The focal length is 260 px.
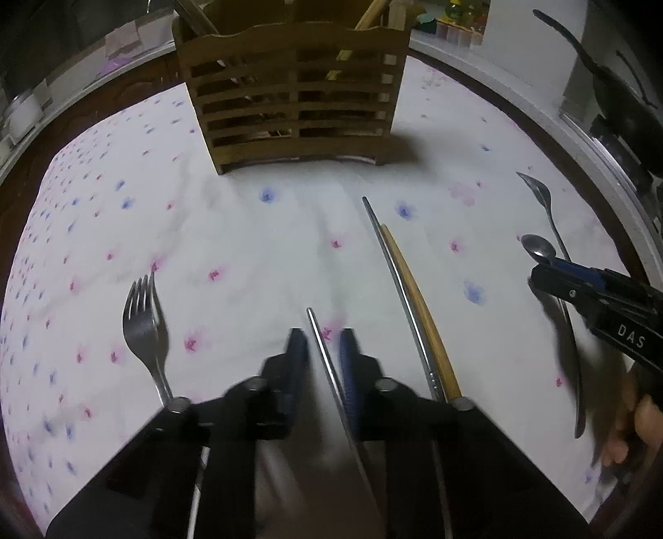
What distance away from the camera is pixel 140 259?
0.145 meters

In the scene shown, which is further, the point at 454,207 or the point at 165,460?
the point at 454,207

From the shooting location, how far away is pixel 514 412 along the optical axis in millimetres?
100

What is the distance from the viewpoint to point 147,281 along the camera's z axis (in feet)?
0.450

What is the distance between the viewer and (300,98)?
0.143 m

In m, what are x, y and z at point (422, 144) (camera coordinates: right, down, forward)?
(0.101, -0.125, 0.213)

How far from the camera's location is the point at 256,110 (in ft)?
0.478

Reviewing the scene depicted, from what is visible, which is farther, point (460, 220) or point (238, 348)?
point (460, 220)

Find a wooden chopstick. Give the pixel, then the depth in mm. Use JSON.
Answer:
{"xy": [419, 299], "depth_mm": 136}

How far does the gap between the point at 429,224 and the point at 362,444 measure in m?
0.142

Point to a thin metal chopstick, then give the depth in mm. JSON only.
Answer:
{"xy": [321, 336], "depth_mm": 126}

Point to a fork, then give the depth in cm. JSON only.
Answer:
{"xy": [145, 328], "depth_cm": 11.7}

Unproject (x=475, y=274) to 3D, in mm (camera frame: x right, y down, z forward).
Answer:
(102, 2, 144)

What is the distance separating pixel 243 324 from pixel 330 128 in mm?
150

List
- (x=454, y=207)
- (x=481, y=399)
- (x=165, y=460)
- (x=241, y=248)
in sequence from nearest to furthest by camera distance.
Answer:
(x=165, y=460) < (x=481, y=399) < (x=241, y=248) < (x=454, y=207)

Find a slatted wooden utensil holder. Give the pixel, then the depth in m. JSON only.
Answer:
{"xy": [294, 95], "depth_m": 0.139}

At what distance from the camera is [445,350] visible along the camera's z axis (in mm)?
122

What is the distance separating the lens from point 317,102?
145mm

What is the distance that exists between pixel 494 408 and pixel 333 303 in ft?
0.373

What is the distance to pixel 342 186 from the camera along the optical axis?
17.7 centimetres

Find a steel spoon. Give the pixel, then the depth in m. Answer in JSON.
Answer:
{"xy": [538, 249], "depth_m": 0.155}

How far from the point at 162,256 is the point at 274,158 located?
4.41 inches
